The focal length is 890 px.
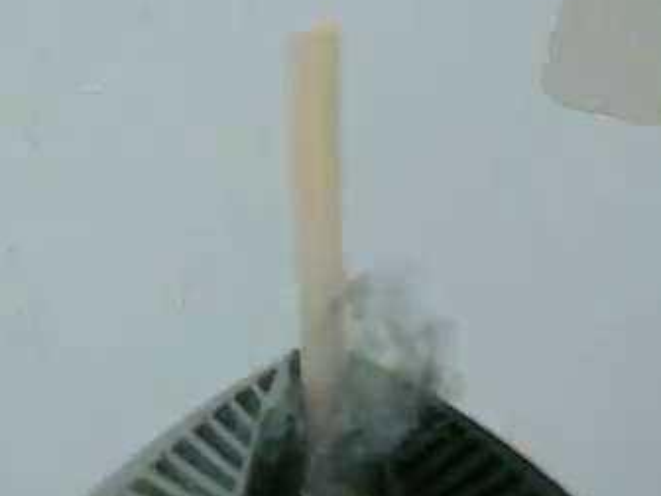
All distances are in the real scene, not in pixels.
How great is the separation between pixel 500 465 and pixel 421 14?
0.21m

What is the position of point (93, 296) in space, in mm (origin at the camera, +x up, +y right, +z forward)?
(-16, -79, 307)

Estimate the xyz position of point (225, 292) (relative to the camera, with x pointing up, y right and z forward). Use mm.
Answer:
(-15, -36, 312)

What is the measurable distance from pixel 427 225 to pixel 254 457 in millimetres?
215

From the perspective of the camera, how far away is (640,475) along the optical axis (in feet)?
1.19

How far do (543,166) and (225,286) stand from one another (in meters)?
0.12

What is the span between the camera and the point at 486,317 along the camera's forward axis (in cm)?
32.8

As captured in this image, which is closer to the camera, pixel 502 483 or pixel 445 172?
pixel 502 483

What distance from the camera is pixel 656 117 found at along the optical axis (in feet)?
1.01

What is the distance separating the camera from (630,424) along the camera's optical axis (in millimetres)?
354

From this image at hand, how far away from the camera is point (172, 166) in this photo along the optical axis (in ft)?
0.96

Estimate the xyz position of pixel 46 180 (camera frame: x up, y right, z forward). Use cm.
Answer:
(2.2, -8.9, 29.0)

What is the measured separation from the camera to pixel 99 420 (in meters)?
0.33

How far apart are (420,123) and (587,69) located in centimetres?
6.1

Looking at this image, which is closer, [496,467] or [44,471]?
[496,467]

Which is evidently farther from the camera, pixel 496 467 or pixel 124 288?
pixel 124 288

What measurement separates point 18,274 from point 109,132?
0.06 m

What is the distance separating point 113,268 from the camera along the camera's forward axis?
0.30 meters

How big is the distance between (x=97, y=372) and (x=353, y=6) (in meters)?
0.15

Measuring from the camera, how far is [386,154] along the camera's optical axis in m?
0.30

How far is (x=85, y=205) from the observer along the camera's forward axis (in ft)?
0.97
